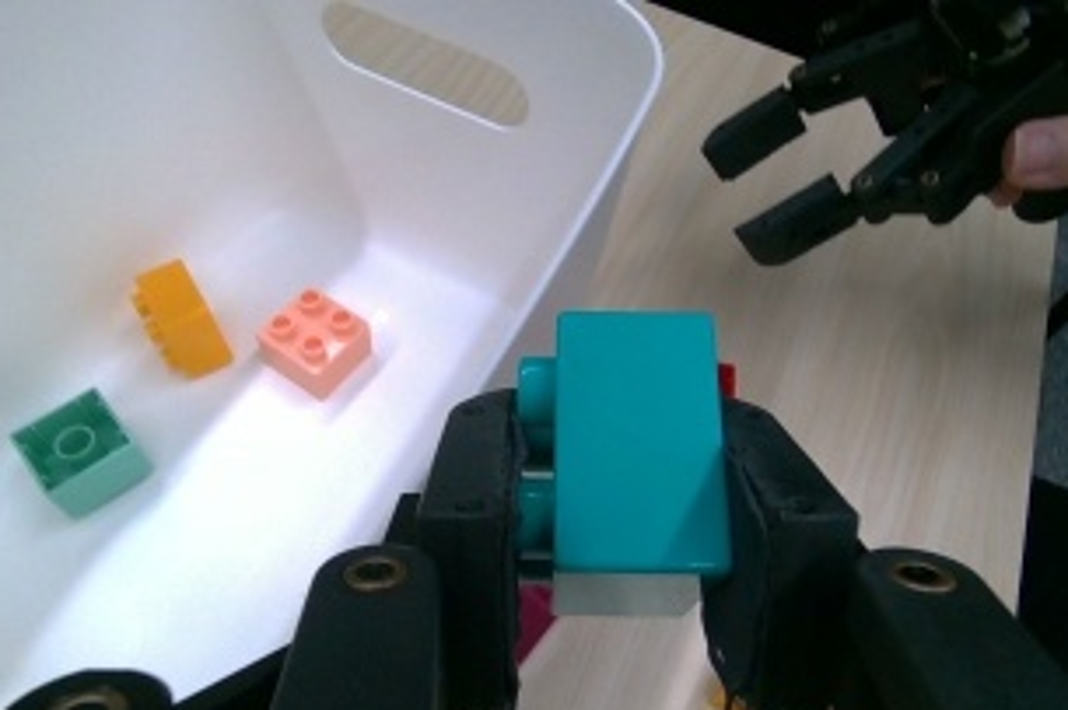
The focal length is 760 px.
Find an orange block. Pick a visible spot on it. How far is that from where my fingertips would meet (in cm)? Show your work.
Where the fingertips would meet: at (607, 470), depth ≈ 11.4 cm
Orange block: at (313, 337), depth ≈ 29.3 cm
Forward = object depth − fingertip depth = 29.3 − 11.4 = 17.9 cm
Right of the fingertips ≈ -9.8 cm
Down from the fingertips ≈ -4.0 cm
Straight-line distance = √(forward² + right² + down²) = √(17.9² + (-9.8)² + (-4.0)²) = 20.8 cm
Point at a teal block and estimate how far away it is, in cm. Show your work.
Pixel: (82, 452)
Edge pixels: (55, 411), (111, 499)
Size in pixels = √((111 − 55)² + (499 − 411)²) = 104 px
Physical size ≈ 3.7 cm
Distance = focal length × physical size / size in pixels = 760 × 3.7 / 104 = 27.0 cm
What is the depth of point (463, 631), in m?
0.08
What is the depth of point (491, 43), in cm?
24.9
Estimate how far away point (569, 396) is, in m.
0.10
